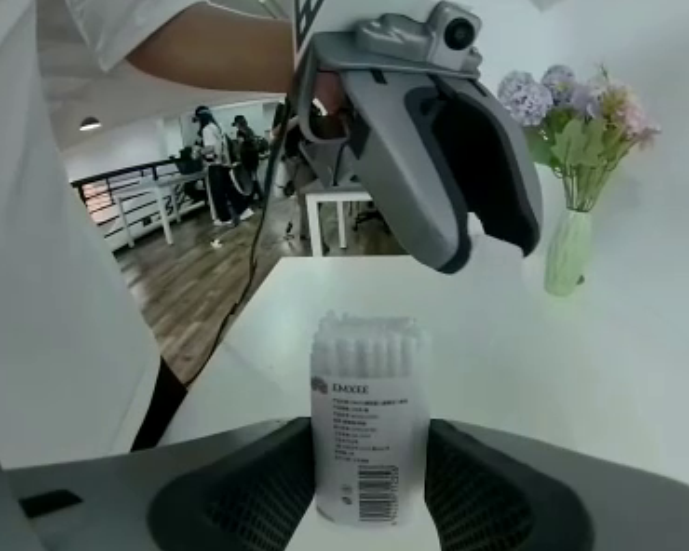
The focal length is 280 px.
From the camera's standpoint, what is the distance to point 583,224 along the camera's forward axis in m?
0.300

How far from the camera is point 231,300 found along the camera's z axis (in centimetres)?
222.6

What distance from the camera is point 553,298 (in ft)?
1.137

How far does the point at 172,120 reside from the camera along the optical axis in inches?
175.35

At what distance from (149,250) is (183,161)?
178.8 centimetres

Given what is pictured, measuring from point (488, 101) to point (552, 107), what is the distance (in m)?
0.182

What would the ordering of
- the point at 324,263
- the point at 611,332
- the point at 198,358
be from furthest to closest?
the point at 198,358 → the point at 324,263 → the point at 611,332

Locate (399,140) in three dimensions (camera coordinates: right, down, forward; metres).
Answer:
(0.020, -0.052, 0.101)

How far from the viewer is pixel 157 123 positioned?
14.079ft

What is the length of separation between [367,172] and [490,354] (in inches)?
9.83

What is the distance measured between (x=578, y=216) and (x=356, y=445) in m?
0.398

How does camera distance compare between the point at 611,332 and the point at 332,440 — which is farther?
the point at 611,332

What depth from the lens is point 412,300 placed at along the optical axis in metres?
0.383

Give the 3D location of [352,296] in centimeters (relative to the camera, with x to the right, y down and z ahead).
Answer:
(1.2, 3.1, 40.3)

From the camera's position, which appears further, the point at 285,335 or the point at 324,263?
the point at 324,263

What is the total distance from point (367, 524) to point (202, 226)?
4864 millimetres

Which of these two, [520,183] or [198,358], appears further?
[198,358]

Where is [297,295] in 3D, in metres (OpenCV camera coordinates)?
(-0.071, 0.029, 0.416)

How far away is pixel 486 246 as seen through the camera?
2.477 feet

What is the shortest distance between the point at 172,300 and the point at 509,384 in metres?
2.654

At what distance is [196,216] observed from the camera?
4.861m

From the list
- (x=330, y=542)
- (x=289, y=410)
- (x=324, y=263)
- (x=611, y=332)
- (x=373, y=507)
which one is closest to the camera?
(x=373, y=507)

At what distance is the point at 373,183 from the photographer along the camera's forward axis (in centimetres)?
11.3
